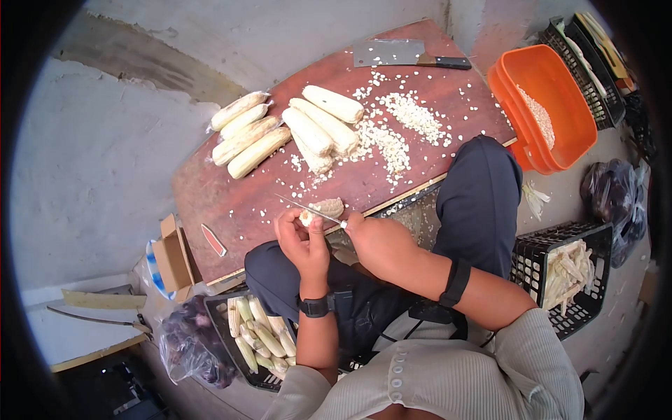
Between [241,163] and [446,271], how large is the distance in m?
0.460

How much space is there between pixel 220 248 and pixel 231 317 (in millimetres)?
358

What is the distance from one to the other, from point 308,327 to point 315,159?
1.045ft

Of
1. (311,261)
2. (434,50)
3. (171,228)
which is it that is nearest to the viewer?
(311,261)

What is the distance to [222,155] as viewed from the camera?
1.528 feet

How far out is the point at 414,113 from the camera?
406mm

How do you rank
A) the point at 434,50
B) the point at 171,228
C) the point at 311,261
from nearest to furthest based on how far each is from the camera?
the point at 311,261, the point at 434,50, the point at 171,228

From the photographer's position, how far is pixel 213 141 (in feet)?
1.732

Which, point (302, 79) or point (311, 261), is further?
point (302, 79)

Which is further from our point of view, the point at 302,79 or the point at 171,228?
the point at 171,228

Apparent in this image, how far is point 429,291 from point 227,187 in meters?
0.527

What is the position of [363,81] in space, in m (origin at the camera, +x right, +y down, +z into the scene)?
(0.064, -0.300, 0.427)

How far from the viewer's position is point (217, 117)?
18.38 inches

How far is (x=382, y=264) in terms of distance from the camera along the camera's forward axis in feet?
0.865

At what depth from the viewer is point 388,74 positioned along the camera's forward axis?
1.357 feet

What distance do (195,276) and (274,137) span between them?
2.152ft

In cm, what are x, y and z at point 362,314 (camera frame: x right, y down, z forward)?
(5.5, 21.3, 40.3)

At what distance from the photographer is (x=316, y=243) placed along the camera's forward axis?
12.44 inches

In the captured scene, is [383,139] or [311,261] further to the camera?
[383,139]

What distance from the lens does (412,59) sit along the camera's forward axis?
15.25 inches

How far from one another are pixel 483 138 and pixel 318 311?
414 millimetres

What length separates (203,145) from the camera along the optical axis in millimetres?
536

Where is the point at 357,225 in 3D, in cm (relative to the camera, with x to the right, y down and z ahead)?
(2.8, 1.9, 28.2)
